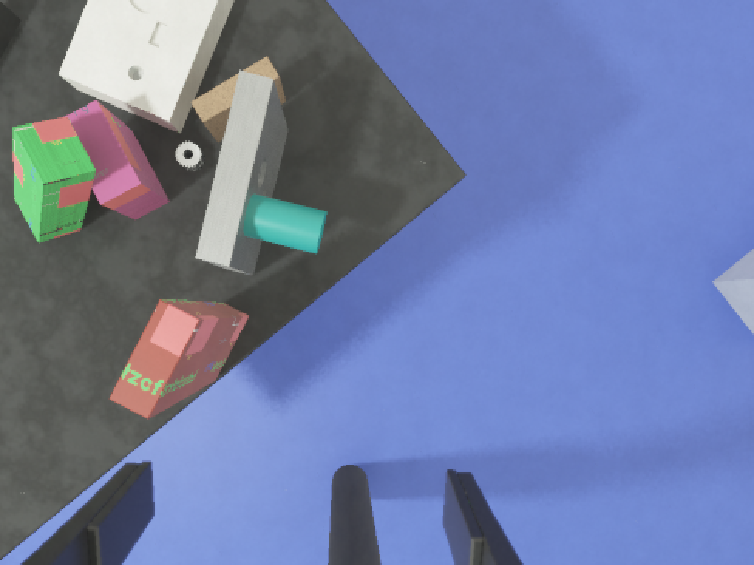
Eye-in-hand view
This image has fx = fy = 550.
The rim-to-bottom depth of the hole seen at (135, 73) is 11 millimeters.
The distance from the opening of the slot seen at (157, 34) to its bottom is 5 millimeters.
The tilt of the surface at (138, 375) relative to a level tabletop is 0 deg.
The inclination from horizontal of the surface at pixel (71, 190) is 90 deg.
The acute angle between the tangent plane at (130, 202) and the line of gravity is 0 deg.
